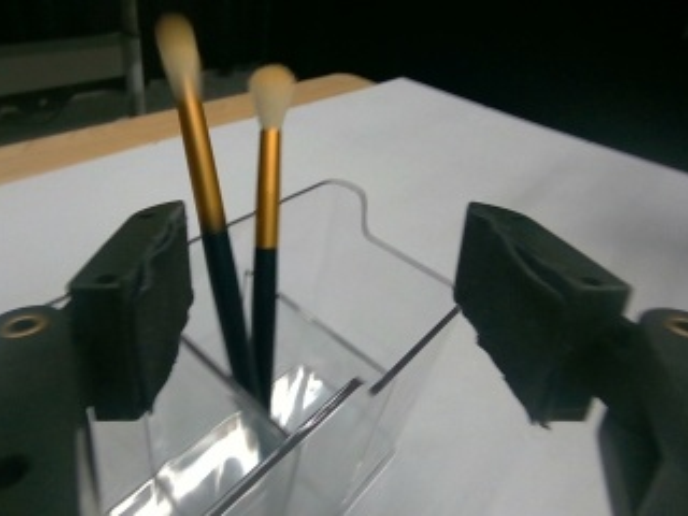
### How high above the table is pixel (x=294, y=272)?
69 mm.

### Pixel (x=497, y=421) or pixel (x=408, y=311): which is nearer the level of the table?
Pixel (x=497, y=421).

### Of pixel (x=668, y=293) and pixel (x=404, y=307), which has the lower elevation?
Pixel (x=668, y=293).

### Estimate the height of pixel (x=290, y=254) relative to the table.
78 mm.

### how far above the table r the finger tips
111 mm.

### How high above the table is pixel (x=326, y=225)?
86 mm.

